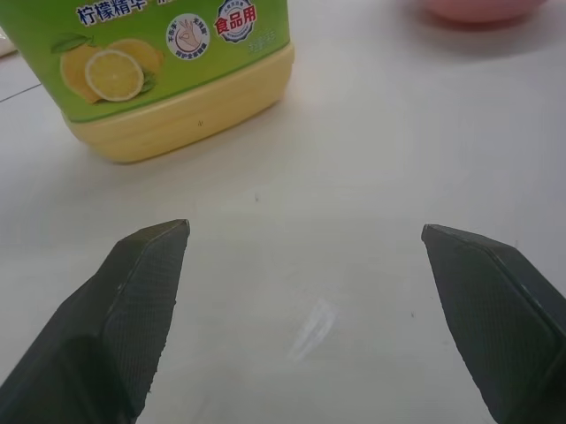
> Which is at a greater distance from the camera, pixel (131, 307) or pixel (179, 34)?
Pixel (179, 34).
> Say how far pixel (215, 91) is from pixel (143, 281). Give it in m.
0.159 m.
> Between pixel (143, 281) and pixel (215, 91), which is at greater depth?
Pixel (215, 91).
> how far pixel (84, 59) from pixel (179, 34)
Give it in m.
0.048 m.
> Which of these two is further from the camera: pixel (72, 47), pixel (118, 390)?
Pixel (72, 47).
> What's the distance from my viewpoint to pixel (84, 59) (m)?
0.169 m.
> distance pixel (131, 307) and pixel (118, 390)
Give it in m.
0.015 m.
